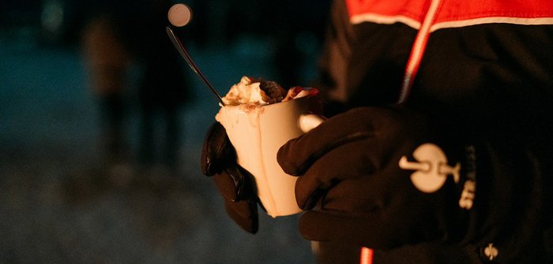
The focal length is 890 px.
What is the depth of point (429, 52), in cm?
84.8
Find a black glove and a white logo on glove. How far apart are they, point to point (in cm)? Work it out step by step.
Black glove: pixel (375, 180), depth ≈ 69.9 cm
White logo on glove: pixel (430, 168), depth ≈ 68.0 cm
Offset across the image ≈ 4.1 cm
Depth offset = 69.9 − 68.0 = 1.9 cm
Total distance = √(offset across the image² + depth offset²) = √(4.1² + 1.9²) = 4.5 cm
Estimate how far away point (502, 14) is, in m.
0.81
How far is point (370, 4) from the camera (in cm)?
93.9
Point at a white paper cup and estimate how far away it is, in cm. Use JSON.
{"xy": [265, 145], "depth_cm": 82.5}
